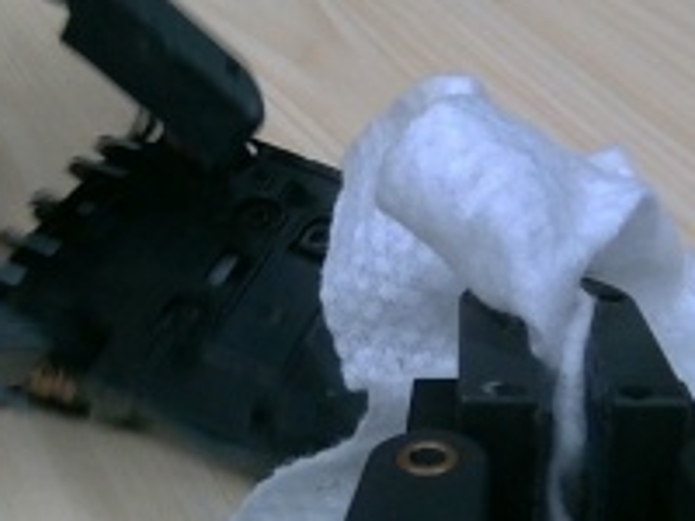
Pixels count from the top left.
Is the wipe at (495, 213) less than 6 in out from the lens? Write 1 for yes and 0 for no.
1
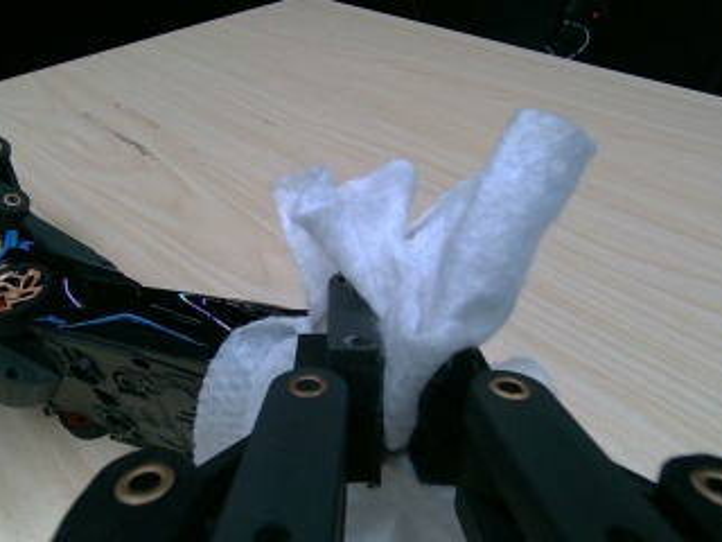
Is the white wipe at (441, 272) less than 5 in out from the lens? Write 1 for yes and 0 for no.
1
